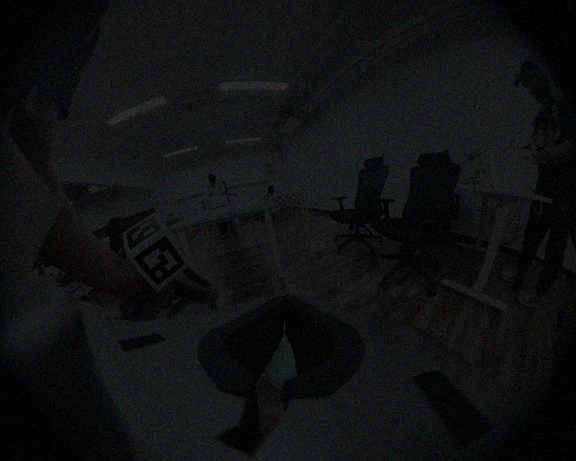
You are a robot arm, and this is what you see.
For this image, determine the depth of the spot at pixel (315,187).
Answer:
4.07 m
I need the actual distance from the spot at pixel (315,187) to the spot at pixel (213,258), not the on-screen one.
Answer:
3.43 m
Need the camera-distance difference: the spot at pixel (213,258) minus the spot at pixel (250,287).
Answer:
0.80 m
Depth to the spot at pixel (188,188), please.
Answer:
4.62 m
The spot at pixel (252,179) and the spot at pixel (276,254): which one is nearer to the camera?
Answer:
The spot at pixel (276,254)
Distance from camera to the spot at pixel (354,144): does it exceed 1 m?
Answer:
Yes
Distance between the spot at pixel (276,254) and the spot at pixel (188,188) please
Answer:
5.38 m
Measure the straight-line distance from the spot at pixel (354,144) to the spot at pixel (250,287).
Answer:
3.12 m
